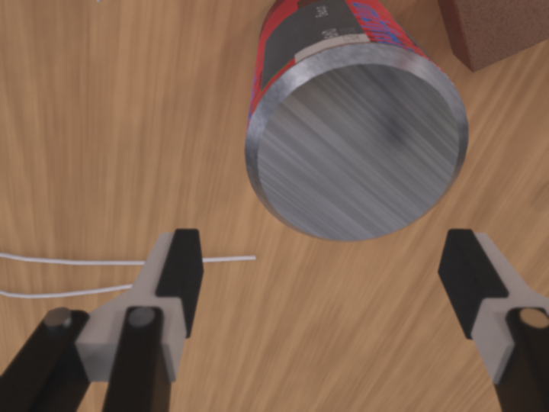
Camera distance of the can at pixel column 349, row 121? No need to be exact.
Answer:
12 cm
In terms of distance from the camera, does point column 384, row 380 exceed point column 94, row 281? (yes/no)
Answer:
Yes
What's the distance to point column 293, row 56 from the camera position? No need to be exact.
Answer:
13 cm
